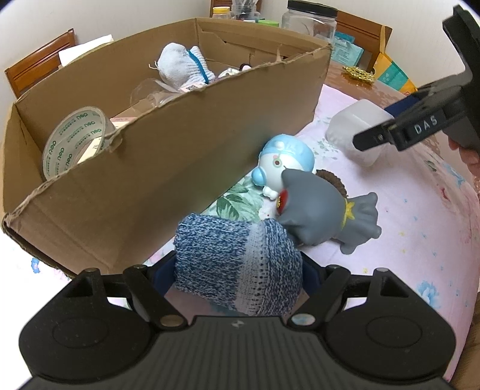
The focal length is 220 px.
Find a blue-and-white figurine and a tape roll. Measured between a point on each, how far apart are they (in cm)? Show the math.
Blue-and-white figurine: pixel (285, 162), depth ≈ 16.0 cm
Tape roll: pixel (75, 138), depth ≈ 17.8 cm
Offset across the image ≈ 20.4 cm
Depth offset = 17.8 - 16.0 = 1.8 cm
Total distance = sqrt(offset across the image^2 + depth offset^2) = sqrt(20.4^2 + 1.8^2) = 20.5 cm
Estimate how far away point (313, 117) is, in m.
0.248
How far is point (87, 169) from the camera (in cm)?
7.3
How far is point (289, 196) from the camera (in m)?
0.140
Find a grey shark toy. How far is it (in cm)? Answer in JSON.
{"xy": [318, 216], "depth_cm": 12.9}
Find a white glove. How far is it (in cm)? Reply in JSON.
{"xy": [183, 66], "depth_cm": 25.0}
